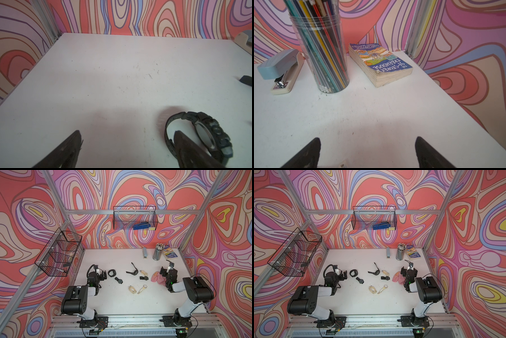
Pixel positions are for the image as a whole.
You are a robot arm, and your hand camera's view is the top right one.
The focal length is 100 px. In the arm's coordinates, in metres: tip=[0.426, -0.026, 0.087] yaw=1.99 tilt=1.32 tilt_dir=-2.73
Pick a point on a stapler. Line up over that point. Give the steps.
Stapler: pixel (280, 68)
Where the gripper would land: (367, 164)
Offset right in the picture ≈ -0.200 m
Offset up in the picture ≈ 0.153 m
Picture right, in the arm's axes = (cos(yaw), sin(yaw)) = (cos(1.99), sin(1.99)) = (-0.407, 0.913)
Picture up, in the arm's axes = (-sin(yaw), cos(yaw)) = (-0.913, -0.407)
Move = offset right · picture right + offset up · picture up = -0.200 · (-0.407, 0.913) + 0.153 · (-0.913, -0.407) = (-0.058, -0.245) m
Target = tip + move = (0.426, -0.026) + (-0.058, -0.245) = (0.368, -0.271) m
Distance to move = √((-0.058)² + (-0.245)²) = 0.252 m
Lined up before the move (within 0.02 m)? 0.252 ≥ 0.02, so no
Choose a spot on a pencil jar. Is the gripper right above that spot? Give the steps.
Pencil jar: pixel (322, 52)
Where the gripper would land: (367, 164)
Offset right in the picture ≈ -0.086 m
Offset up in the picture ≈ 0.134 m
Picture right, in the arm's axes = (cos(yaw), sin(yaw)) = (cos(1.99), sin(1.99)) = (-0.407, 0.913)
Picture up, in the arm's axes = (-sin(yaw), cos(yaw)) = (-0.913, -0.407)
Move = offset right · picture right + offset up · picture up = -0.086 · (-0.407, 0.913) + 0.134 · (-0.913, -0.407) = (-0.087, -0.133) m
Target = tip + move = (0.426, -0.026) + (-0.087, -0.133) = (0.339, -0.159) m
Distance to move = √((-0.087)² + (-0.133)²) = 0.159 m
Lined up (within 0.02 m)? 0.159 ≥ 0.02, so no
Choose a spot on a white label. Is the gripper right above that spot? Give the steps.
White label: pixel (344, 167)
Where the gripper would land: (367, 164)
Offset right in the picture ≈ -0.032 m
Offset up in the picture ≈ -0.003 m
Picture right, in the arm's axes = (cos(yaw), sin(yaw)) = (cos(1.99), sin(1.99)) = (-0.407, 0.913)
Picture up, in the arm's axes = (-sin(yaw), cos(yaw)) = (-0.913, -0.407)
Move = offset right · picture right + offset up · picture up = -0.032 · (-0.407, 0.913) + (-0.003) · (-0.913, -0.407) = (0.016, -0.028) m
Target = tip + move = (0.426, -0.026) + (0.016, -0.028) = (0.442, -0.054) m
Distance to move = √(0.016² + (-0.028)²) = 0.032 m
Lined up (within 0.02 m)? 0.032 ≥ 0.02, so no
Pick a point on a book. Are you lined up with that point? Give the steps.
Book: pixel (378, 63)
Where the gripper would land: (367, 164)
Offset right in the picture ≈ 0.029 m
Offset up in the picture ≈ 0.217 m
Picture right, in the arm's axes = (cos(yaw), sin(yaw)) = (cos(1.99), sin(1.99)) = (-0.407, 0.913)
Picture up, in the arm's axes = (-sin(yaw), cos(yaw)) = (-0.913, -0.407)
Move = offset right · picture right + offset up · picture up = 0.029 · (-0.407, 0.913) + 0.217 · (-0.913, -0.407) = (-0.210, -0.062) m
Target = tip + move = (0.426, -0.026) + (-0.210, -0.062) = (0.216, -0.088) m
Distance to move = √((-0.210)² + (-0.062)²) = 0.219 m
Lined up (within 0.02 m)? 0.219 ≥ 0.02, so no
